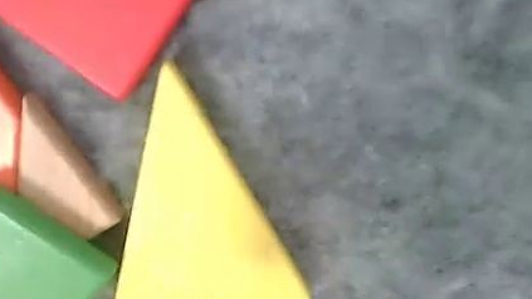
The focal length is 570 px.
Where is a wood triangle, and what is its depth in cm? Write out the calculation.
Pixel: (58, 179)
Opposite edges: (21, 135), (98, 233)
Span in pixels = √((98 − 21)² + (233 − 135)²) = 125 px
Actual span ≈ 3.0 cm
Depth = focal length × actual span ÷ span in pixels = 570 × 3.0 ÷ 125 = 13.7 cm
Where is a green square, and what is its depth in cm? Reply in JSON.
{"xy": [15, 277], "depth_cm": 14.4}
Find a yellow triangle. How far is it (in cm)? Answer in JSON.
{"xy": [203, 244], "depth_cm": 15.0}
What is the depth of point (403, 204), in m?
0.146
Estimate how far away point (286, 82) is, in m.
0.134
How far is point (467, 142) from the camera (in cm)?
13.9
